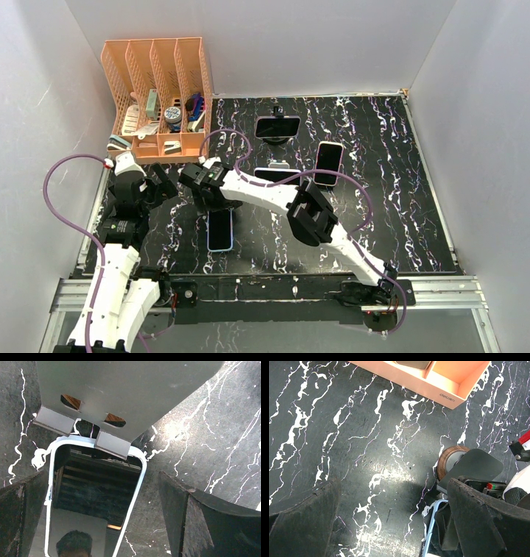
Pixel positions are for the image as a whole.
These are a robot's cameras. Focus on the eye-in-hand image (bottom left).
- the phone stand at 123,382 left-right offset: Right 1.3 centimeters.
